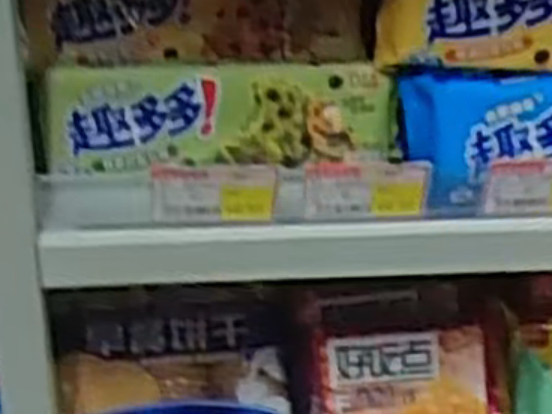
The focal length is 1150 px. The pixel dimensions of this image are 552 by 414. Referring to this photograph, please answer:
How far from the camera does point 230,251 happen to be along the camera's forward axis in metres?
0.664

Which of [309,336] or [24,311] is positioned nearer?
[24,311]

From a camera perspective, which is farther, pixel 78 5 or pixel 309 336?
pixel 309 336

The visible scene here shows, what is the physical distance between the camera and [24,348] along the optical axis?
27.57 inches

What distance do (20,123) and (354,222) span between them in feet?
0.645

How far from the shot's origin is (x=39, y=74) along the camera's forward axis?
2.169ft

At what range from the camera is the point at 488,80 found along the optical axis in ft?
2.167

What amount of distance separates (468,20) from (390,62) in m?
0.050

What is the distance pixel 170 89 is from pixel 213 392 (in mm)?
258

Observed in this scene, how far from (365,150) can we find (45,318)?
8.48 inches

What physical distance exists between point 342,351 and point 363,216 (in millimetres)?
181

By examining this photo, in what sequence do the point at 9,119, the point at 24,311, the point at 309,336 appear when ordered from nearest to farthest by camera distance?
the point at 9,119
the point at 24,311
the point at 309,336

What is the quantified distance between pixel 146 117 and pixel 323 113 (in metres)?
0.105

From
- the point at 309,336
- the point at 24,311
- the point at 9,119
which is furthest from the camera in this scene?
the point at 309,336

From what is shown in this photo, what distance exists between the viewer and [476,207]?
2.228ft

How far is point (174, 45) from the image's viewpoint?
717 mm

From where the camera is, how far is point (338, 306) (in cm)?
85.7

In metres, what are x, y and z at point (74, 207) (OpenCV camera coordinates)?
(-0.115, 0.000, 0.656)

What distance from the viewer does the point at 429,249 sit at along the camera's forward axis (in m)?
0.670

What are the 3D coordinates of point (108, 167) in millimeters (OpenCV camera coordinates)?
(-101, -24, 699)

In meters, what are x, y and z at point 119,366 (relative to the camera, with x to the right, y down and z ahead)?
(-0.116, 0.118, 0.845)

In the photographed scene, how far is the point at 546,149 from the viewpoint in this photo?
664 millimetres

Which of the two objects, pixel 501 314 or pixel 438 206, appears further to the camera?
pixel 501 314
